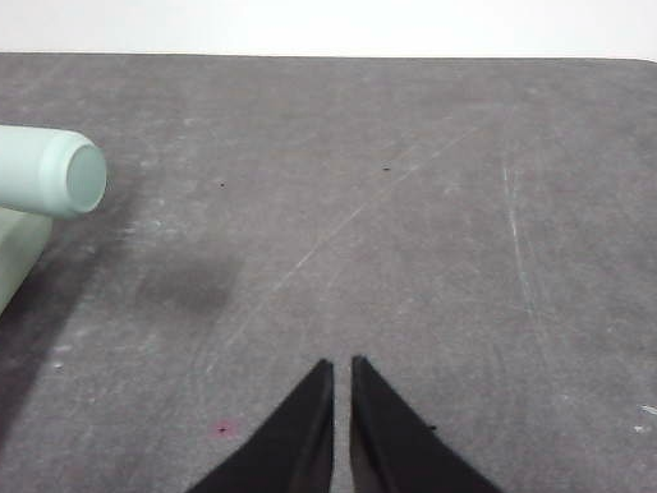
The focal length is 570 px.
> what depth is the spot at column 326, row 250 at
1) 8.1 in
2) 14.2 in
2
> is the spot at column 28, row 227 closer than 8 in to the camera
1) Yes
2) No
2
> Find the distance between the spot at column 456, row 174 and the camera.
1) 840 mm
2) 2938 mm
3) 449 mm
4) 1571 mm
3
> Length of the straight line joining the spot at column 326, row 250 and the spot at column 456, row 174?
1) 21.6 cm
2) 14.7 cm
2
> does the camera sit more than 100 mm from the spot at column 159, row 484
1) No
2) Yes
2
